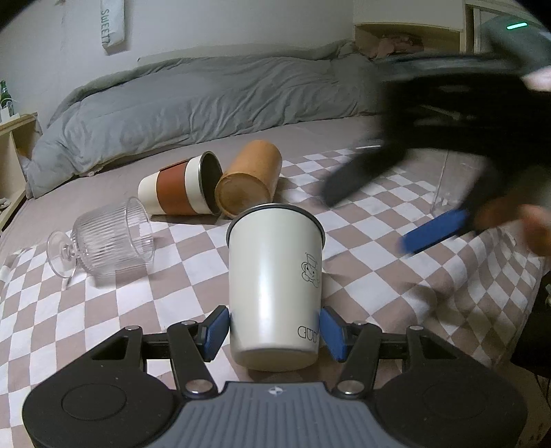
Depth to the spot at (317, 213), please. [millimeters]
Around 321 mm.
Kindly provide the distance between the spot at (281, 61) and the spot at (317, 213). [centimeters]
Around 115.6 cm.
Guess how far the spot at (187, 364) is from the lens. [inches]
Around 2.8 in.
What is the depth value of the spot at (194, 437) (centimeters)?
Around 4.2 cm.
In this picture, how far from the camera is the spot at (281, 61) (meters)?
Around 1.037 m.
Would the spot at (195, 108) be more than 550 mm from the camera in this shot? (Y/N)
Y.
